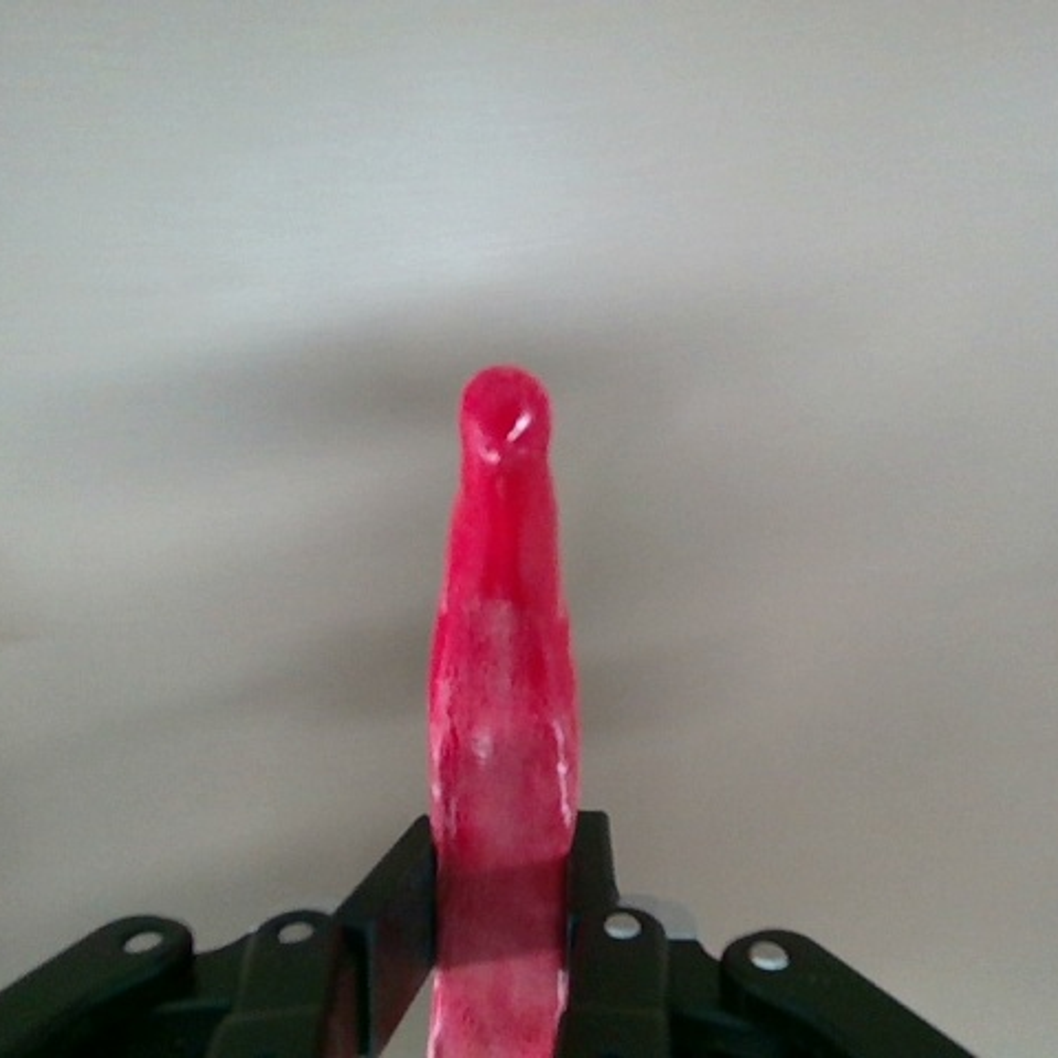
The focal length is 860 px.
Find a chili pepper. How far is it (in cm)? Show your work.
Location: (499, 684)
Endpoints: (428, 711), (578, 711)
Apparent size = 578 - 428 = 150 px
Physical size: about 2.5 cm
Distance from the camera = focal length * physical size / apparent size = 860 * 2.5 / 150 = 14.3 cm
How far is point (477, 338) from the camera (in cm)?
23.6
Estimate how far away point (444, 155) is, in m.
0.223
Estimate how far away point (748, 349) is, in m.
0.248
